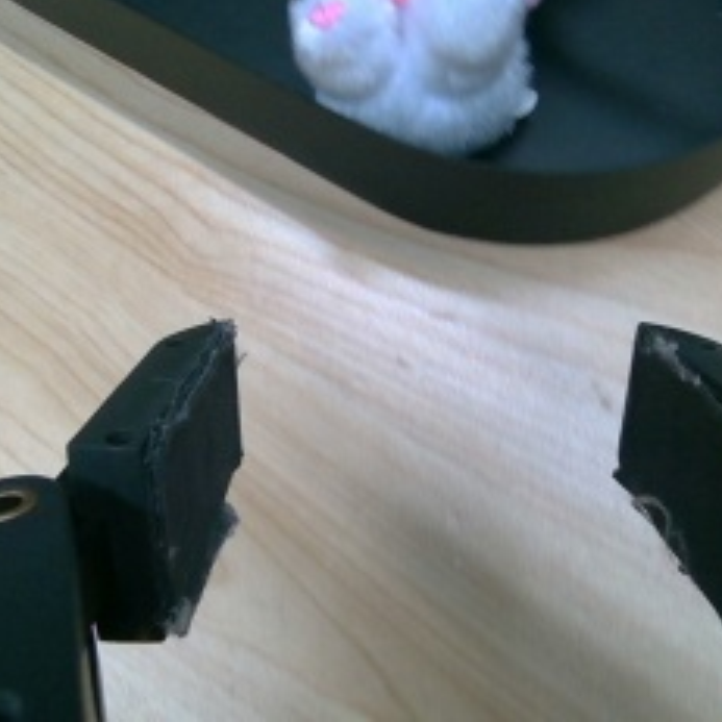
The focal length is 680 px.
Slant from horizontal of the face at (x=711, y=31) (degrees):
1
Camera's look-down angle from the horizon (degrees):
67
